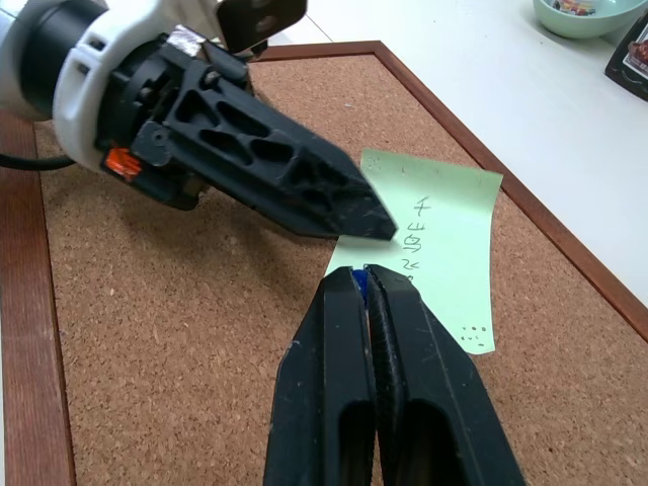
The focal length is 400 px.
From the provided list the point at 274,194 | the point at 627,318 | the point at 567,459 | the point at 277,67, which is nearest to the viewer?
the point at 274,194

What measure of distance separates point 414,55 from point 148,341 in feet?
1.161

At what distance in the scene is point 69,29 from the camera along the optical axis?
5.50 inches

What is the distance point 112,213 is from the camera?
196 mm

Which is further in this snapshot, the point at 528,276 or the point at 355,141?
the point at 355,141

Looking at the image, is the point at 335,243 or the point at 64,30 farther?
the point at 335,243

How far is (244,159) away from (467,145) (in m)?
0.206

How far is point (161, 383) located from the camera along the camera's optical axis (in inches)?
5.99

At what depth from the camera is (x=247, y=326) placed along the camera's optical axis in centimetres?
17.3

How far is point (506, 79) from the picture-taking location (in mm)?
387

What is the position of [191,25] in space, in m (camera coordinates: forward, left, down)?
(0.150, 0.048, -0.083)

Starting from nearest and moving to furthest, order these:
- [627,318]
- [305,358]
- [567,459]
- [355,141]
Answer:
[305,358] < [567,459] < [627,318] < [355,141]

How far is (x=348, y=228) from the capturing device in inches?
6.07

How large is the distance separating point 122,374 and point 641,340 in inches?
9.95

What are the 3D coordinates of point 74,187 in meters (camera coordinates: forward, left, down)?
(0.201, 0.125, -0.029)

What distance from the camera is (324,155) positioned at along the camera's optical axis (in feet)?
0.444

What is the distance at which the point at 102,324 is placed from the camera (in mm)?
162

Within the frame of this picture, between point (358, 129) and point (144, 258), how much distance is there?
0.167 m

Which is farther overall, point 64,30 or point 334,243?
point 334,243

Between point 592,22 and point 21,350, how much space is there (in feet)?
2.019

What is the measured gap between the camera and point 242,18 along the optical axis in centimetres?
15.6

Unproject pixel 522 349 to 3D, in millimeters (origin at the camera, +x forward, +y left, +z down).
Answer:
(191, -99, 51)

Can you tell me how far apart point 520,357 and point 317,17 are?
1.187 feet
